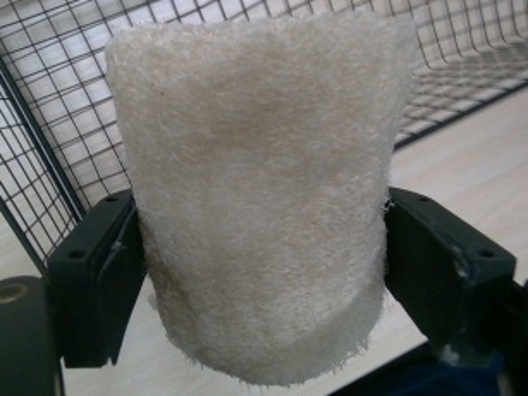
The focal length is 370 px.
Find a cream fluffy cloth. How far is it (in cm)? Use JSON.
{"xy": [258, 197], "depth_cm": 6.7}
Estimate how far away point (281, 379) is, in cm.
8.3
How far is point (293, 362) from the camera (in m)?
0.08
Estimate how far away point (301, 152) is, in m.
0.06
